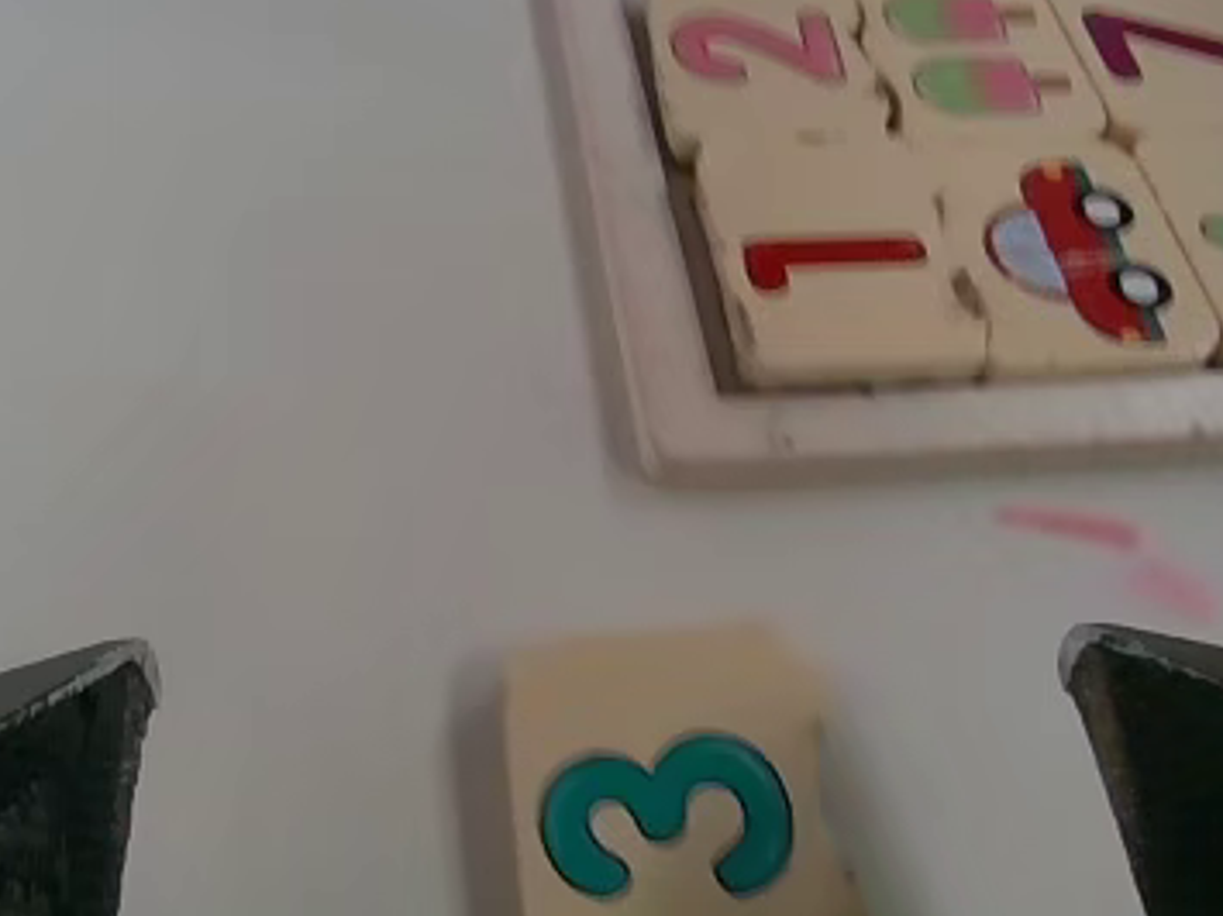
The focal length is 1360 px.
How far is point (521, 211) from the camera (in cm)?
15.8
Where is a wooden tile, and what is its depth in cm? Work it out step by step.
Position in the image: (690, 910)
Edge pixels: (518, 853), (823, 825)
Span in the image = √((823 − 518)² + (853 − 825)²) = 306 px
Physical span ≈ 2.5 cm
Distance = focal length × physical span / span in the image = 1360 × 2.5 / 306 = 11.1 cm
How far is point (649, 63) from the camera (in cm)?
17.4
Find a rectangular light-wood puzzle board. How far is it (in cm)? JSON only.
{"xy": [1035, 108], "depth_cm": 16.4}
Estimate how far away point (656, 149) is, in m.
0.164
